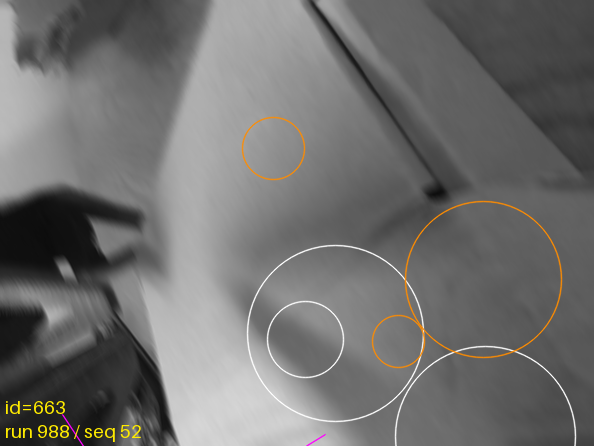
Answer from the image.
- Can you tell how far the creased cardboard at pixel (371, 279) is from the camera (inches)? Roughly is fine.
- 3 inches.
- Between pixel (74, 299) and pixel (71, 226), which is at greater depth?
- Pixel (71, 226).
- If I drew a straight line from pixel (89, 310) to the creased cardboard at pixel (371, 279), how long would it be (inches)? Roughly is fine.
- 5 inches.
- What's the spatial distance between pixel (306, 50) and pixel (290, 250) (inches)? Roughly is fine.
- 2 inches.
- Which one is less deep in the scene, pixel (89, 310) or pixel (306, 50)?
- Pixel (306, 50).
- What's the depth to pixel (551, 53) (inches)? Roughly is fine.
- 3 inches.
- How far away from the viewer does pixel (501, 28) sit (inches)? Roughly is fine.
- 4 inches.
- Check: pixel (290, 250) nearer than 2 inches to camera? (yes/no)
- No.
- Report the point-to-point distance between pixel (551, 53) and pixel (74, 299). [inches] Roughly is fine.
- 7 inches.
